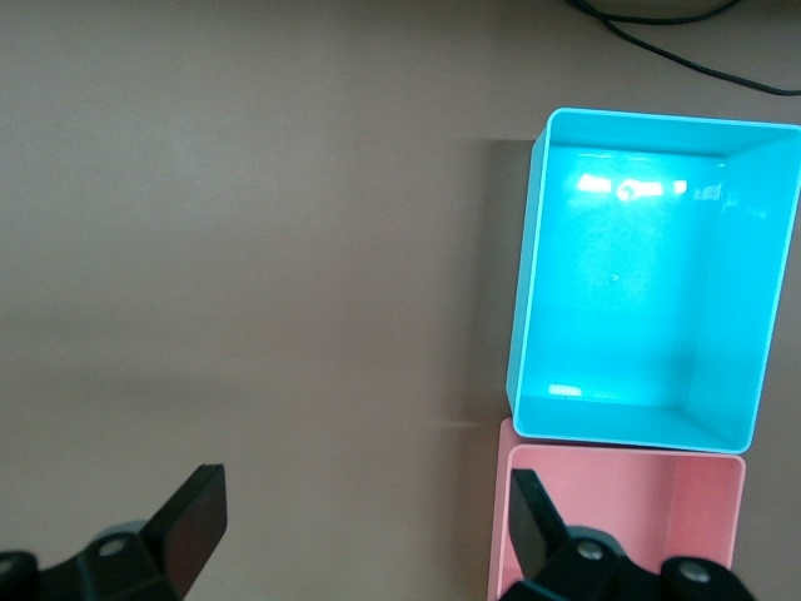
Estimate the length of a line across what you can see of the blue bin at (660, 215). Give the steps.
Physical size ~ 32.2 cm
Edge pixels: (635, 443), (671, 117)
Apparent size = sqrt((671 - 635)**2 + (443 - 117)**2) = 328 px
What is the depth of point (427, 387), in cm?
59.2
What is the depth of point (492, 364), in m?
0.586
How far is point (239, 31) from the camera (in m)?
0.543
